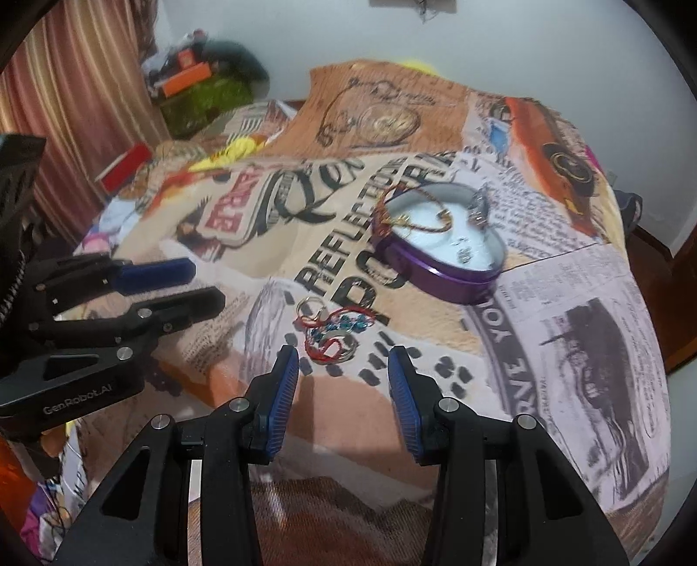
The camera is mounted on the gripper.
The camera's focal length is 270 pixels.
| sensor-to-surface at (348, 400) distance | 5.2 inches |
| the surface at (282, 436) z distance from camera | 3.1 inches |
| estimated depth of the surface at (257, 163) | 16.4 inches |
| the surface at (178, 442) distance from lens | 2.4 inches |
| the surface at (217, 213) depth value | 10.4 inches |
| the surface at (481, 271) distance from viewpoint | 6.1 inches |
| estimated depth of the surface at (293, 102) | 32.0 inches |
